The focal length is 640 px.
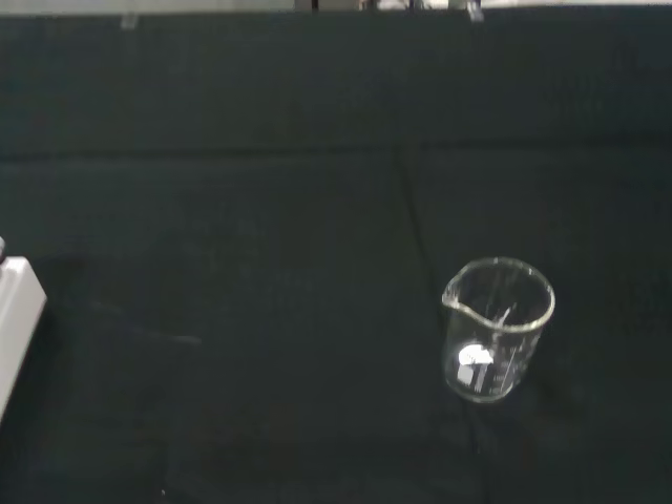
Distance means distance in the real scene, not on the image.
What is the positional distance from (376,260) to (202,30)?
0.49m

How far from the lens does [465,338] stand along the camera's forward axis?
0.47 m

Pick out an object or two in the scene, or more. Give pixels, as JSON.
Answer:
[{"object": "beaker", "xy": [496, 330]}]

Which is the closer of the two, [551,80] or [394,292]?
[394,292]

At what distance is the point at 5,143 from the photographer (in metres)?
0.72

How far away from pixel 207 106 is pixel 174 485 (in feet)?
1.54

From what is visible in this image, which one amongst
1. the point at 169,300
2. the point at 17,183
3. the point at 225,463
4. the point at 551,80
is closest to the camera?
the point at 225,463

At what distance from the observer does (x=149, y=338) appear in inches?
21.17

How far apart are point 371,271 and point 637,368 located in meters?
0.23

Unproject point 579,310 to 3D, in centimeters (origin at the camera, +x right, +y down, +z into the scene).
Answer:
(20.7, 5.0, 55.8)

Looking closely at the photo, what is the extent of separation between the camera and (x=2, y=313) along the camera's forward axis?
50.5cm

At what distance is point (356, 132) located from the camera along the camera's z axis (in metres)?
0.74

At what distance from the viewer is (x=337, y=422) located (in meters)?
0.48

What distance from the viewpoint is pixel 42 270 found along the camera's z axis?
23.23 inches

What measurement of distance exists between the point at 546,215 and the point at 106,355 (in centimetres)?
43.0

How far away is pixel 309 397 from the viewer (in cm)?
49.8

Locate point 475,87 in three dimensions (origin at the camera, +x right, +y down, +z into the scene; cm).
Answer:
(16.9, -20.6, 80.1)
